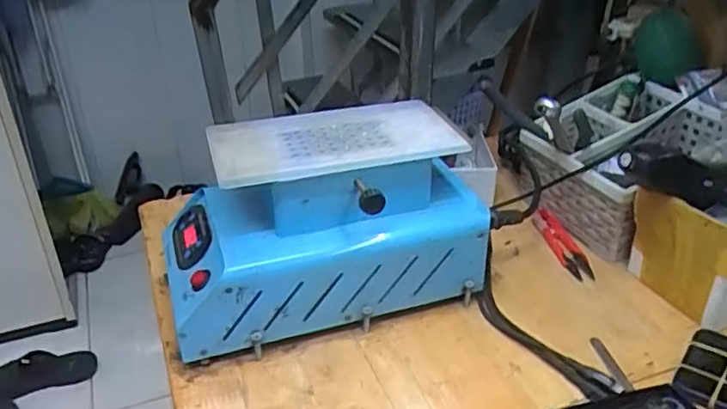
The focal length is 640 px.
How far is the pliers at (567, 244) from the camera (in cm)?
58.8
